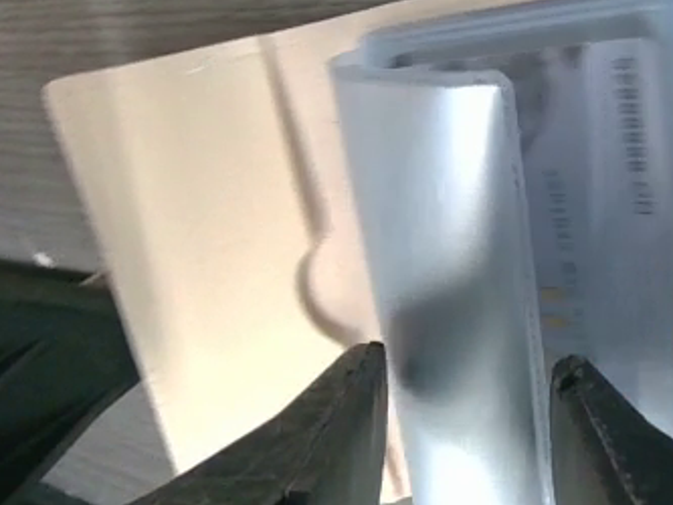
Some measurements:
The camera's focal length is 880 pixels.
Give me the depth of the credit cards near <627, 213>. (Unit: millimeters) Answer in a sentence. From where the picture was taken, the credit cards near <627, 213> is about 134 mm away.
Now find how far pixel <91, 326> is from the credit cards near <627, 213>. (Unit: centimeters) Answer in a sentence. From the credit cards near <627, 213> to pixel <91, 326> it is 12.6 cm.
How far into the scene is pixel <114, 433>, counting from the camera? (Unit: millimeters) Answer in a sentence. The camera is separated from pixel <114, 433> by 308 mm.
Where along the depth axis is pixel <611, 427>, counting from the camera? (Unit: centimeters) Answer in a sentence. The distance between the lens and pixel <611, 427> is 10.1 cm.
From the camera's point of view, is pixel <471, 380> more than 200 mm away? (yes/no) no
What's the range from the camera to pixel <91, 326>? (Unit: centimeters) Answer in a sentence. The distance from the camera to pixel <91, 326> is 20.7 cm.
